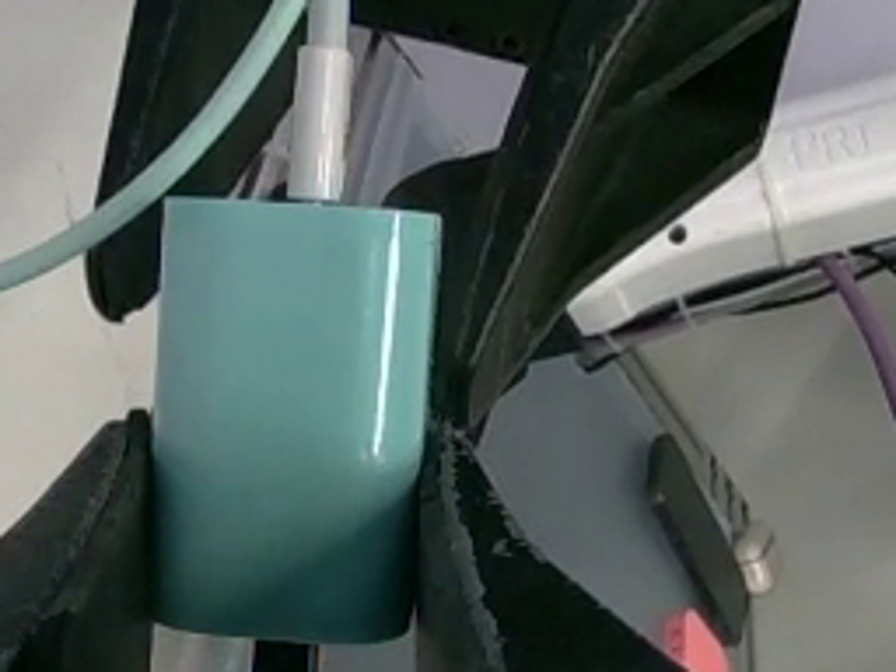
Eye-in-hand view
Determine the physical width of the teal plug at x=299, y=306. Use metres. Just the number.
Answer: 0.026
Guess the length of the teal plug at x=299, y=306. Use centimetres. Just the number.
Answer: 4.1
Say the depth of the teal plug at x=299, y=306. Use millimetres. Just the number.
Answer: 130
